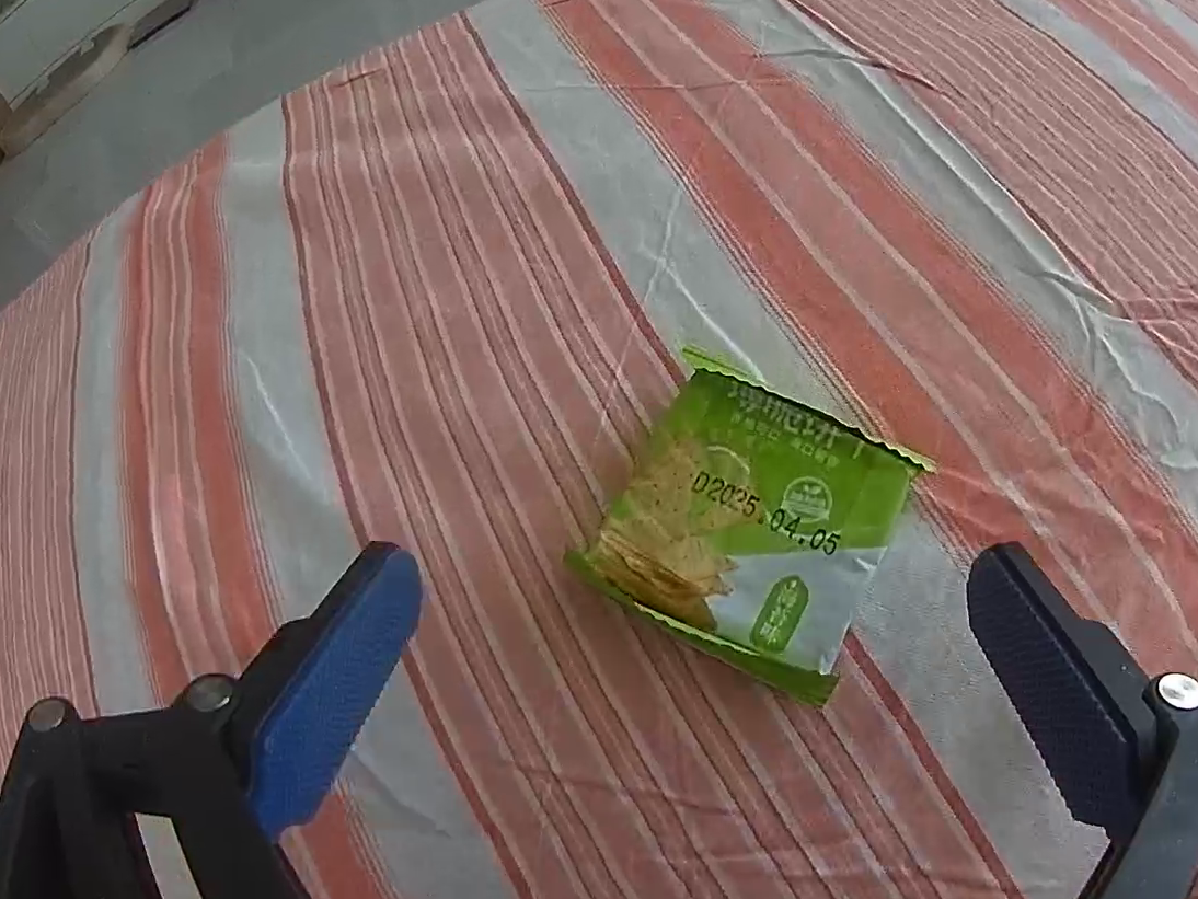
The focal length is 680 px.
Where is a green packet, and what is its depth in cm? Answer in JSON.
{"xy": [750, 525], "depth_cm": 12.3}
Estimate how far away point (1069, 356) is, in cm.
14.7
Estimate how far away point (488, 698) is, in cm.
11.8
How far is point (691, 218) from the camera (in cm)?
17.4
